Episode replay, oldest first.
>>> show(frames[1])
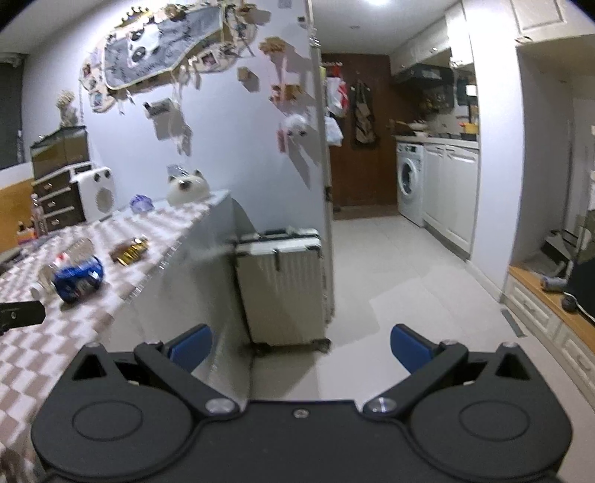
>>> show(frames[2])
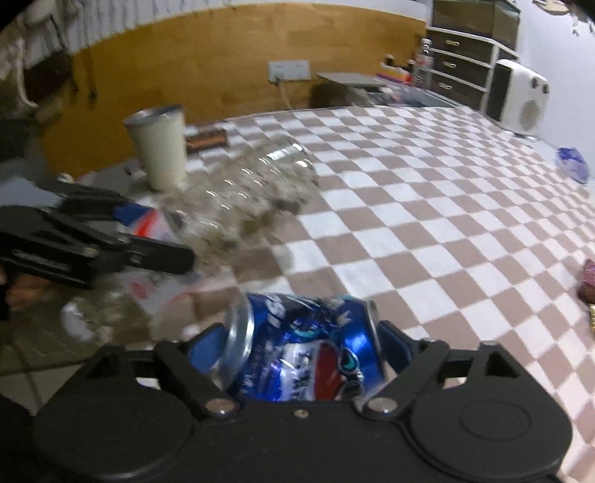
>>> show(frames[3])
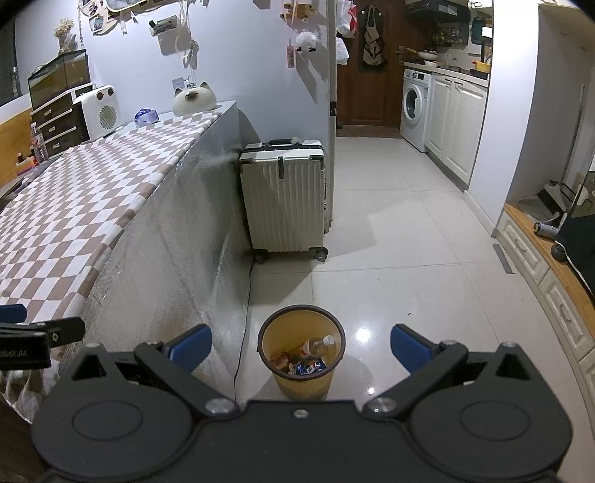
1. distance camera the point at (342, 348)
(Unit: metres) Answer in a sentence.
I'd estimate 0.74 m.
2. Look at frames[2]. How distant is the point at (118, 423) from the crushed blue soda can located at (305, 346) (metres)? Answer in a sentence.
My estimate is 0.08 m.
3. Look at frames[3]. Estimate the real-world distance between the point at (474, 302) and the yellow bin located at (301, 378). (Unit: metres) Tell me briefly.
0.96 m or so.
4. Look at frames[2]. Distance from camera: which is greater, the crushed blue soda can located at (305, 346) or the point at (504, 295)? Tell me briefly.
Looks like the point at (504, 295).
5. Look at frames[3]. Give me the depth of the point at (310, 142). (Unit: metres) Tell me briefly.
Maybe 1.16 m.
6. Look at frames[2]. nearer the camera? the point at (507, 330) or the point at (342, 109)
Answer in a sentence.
The point at (507, 330) is closest.
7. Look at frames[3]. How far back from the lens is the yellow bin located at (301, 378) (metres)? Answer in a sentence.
The yellow bin located at (301, 378) sits about 0.68 m away.
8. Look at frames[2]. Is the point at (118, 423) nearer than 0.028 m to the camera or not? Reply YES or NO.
NO
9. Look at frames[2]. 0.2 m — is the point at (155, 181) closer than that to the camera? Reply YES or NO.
NO
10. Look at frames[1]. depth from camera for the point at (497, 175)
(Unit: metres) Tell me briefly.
Approximately 1.34 m.
